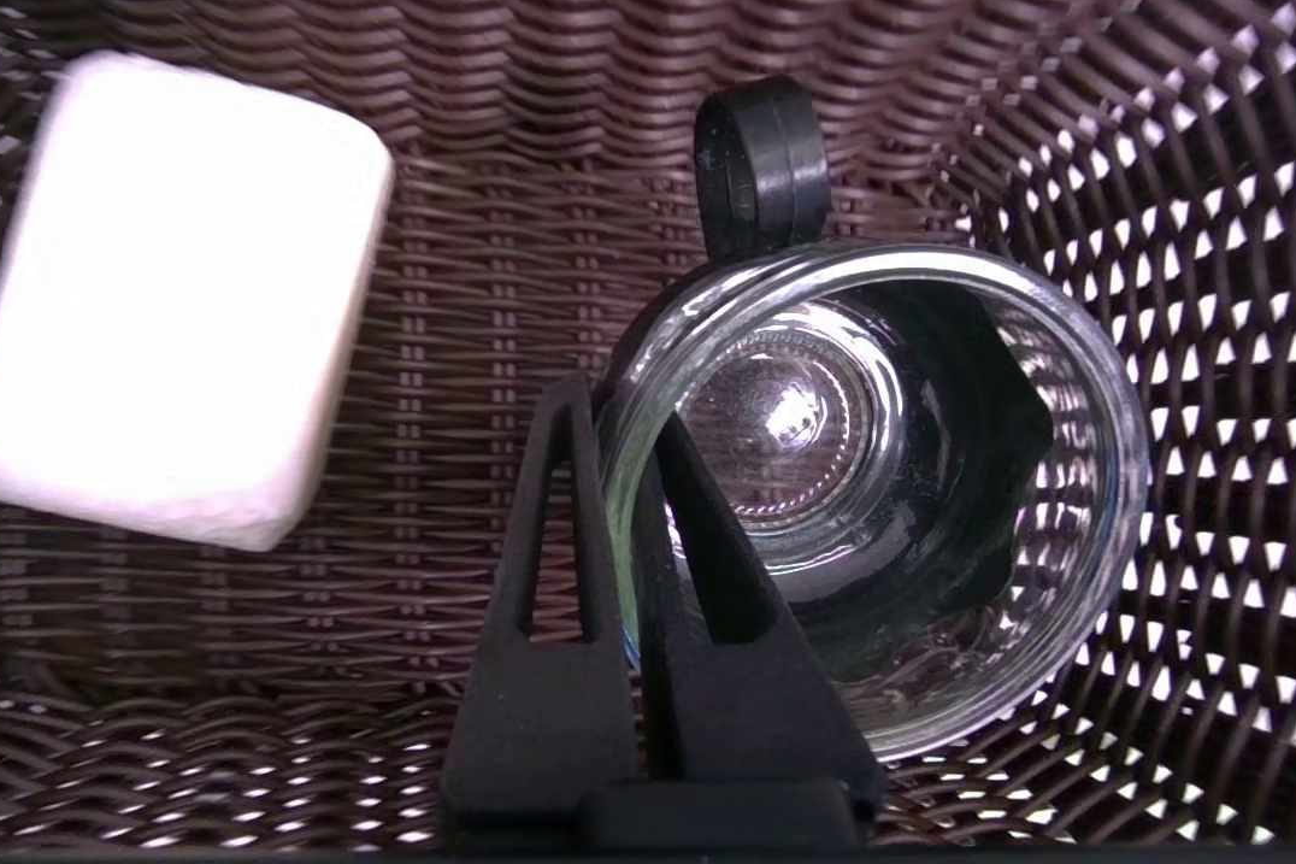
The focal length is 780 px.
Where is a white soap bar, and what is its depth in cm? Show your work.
Position in the image: (164, 347)
Edges: (119, 526), (230, 80)
Apparent span = sqrt((230 - 119)^2 + (526 - 80)^2) = 460 px
Actual span: about 8.5 cm
Distance = focal length * actual span / apparent span = 780 * 8.5 / 460 = 14.4 cm
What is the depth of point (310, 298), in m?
0.144
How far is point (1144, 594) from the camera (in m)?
0.158
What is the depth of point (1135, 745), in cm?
15.7
